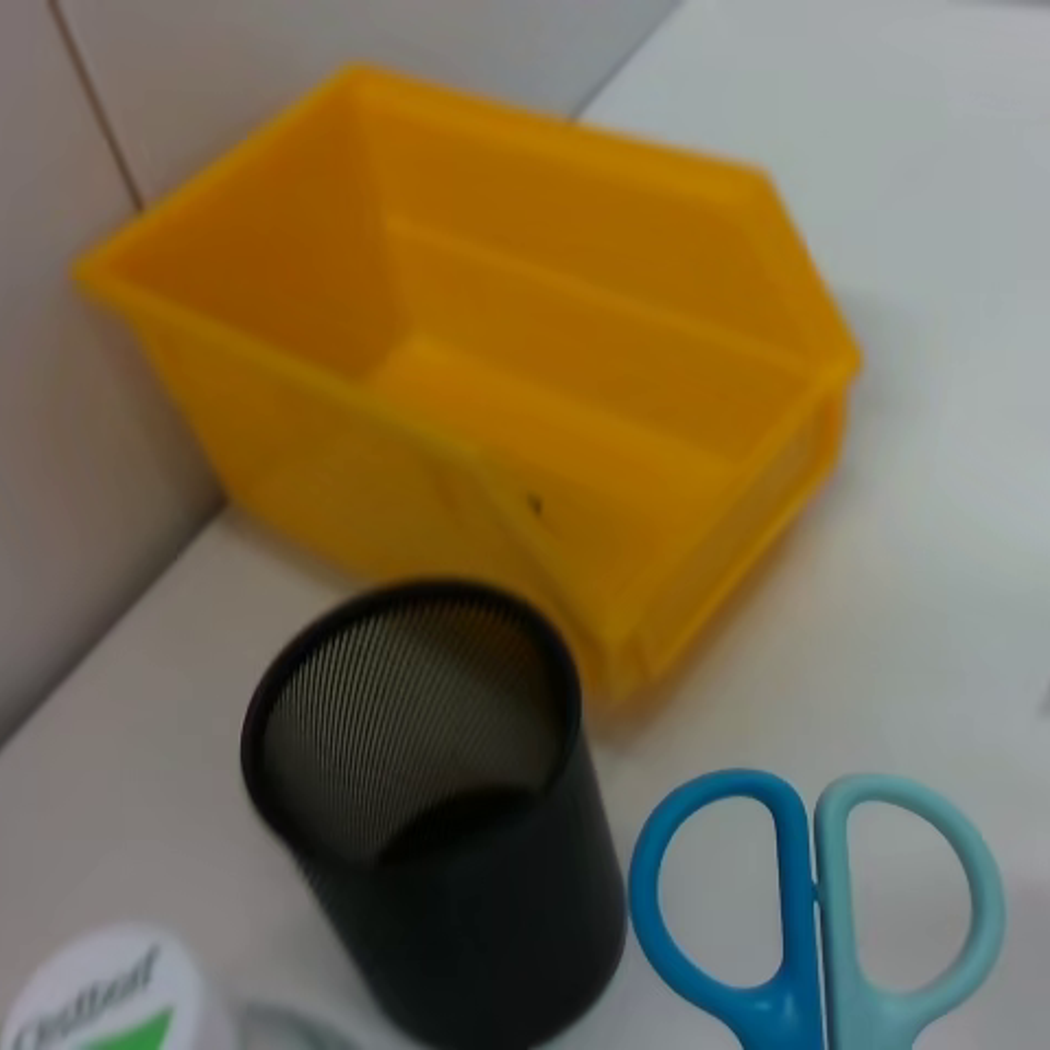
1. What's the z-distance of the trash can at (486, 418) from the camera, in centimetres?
54.3 centimetres
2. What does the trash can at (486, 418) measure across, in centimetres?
24.1 centimetres
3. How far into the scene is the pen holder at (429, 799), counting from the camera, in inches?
16.0 inches
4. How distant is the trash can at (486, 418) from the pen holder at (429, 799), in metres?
0.187 metres
